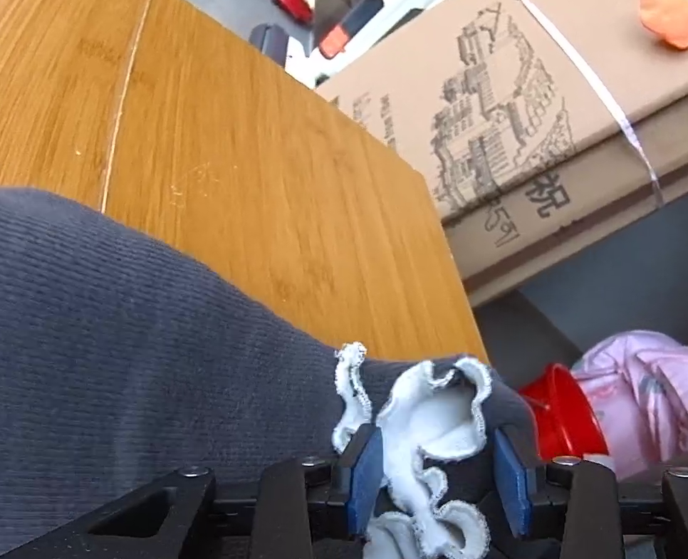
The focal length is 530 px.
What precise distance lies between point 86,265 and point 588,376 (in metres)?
1.33

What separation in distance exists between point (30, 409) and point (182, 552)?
0.156 feet

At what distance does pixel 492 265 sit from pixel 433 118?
197 mm

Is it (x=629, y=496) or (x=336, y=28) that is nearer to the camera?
(x=629, y=496)

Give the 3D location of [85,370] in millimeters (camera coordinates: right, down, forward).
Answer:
(-56, 18, 105)

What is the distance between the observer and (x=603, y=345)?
4.045ft

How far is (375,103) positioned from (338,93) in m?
0.13

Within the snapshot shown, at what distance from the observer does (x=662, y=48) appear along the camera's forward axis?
0.44m

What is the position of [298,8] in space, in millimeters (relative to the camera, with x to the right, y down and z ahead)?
(-205, -1012, 1826)

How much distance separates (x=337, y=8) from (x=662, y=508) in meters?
2.15

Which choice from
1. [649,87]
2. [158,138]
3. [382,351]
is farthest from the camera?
[649,87]

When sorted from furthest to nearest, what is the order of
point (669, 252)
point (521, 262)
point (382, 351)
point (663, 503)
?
point (669, 252) → point (521, 262) → point (382, 351) → point (663, 503)

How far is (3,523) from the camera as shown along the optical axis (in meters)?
0.08

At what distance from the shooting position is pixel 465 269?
2.011ft

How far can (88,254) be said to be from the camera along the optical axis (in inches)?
4.26

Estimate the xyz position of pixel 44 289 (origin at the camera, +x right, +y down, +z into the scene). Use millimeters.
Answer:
(-63, 1, 98)

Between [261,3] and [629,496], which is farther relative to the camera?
[261,3]

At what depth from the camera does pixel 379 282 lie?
276mm

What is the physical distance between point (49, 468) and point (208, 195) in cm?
12.9

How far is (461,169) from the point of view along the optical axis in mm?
561

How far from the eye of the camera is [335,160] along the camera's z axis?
12.06 inches

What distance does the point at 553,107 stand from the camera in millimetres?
509

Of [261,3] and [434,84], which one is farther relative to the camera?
[261,3]
